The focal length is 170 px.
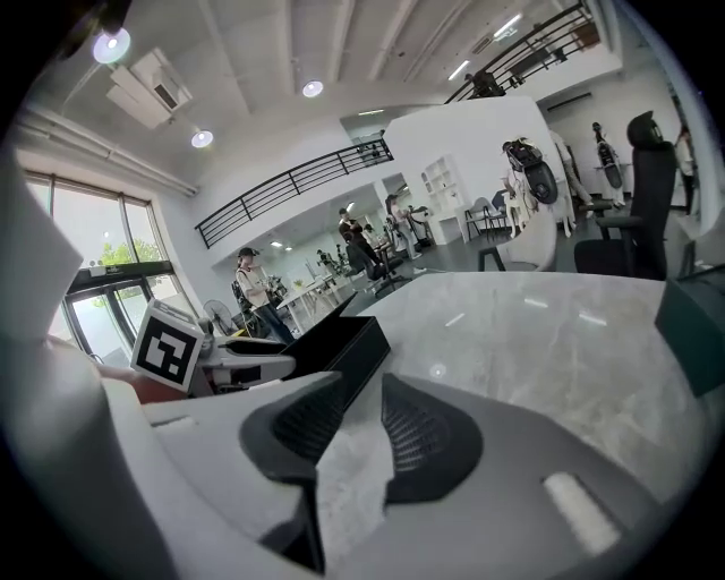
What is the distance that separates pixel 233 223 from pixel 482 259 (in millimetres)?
5450

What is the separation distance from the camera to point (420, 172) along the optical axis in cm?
383.8

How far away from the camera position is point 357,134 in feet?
18.259

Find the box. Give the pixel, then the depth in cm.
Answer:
(341, 341), 42.9 cm

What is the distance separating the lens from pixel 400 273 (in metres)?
3.379

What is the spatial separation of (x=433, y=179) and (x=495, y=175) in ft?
4.972

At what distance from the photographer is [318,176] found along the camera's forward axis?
4.280 m

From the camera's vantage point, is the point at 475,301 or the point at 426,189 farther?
the point at 426,189

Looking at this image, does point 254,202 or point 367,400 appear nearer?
point 367,400

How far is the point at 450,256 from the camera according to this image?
9.601ft

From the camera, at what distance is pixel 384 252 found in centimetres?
235.2

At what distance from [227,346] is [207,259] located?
17.648 ft

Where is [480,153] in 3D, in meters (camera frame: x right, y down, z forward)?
(2.154, -2.497, 2.271)

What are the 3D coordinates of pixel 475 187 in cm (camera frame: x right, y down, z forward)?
(226.4, -207.0, 280.4)

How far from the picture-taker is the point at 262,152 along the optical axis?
367.5 centimetres

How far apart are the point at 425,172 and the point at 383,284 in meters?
3.089

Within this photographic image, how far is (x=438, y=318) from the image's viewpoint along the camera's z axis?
402 mm

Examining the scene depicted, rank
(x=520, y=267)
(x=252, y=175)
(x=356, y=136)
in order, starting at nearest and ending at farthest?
(x=520, y=267) < (x=252, y=175) < (x=356, y=136)
